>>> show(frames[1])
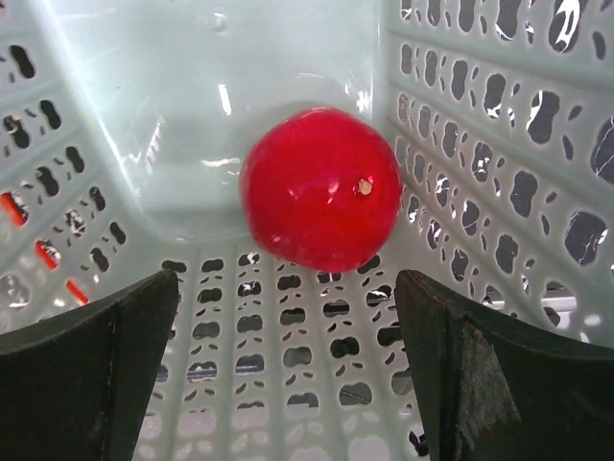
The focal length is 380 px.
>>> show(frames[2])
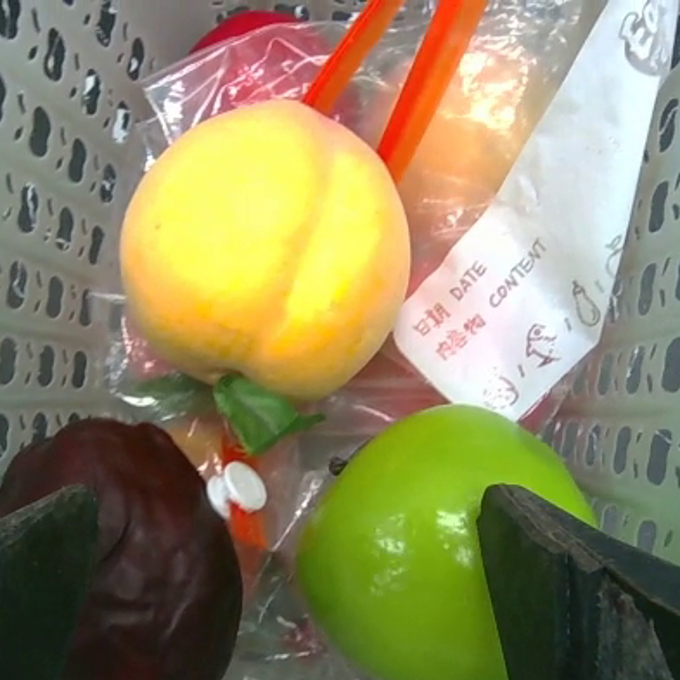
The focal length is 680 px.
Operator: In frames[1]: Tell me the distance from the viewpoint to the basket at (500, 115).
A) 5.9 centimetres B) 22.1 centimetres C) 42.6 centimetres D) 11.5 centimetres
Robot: D) 11.5 centimetres
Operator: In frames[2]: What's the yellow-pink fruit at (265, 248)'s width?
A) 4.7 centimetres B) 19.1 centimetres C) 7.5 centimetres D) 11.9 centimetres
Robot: C) 7.5 centimetres
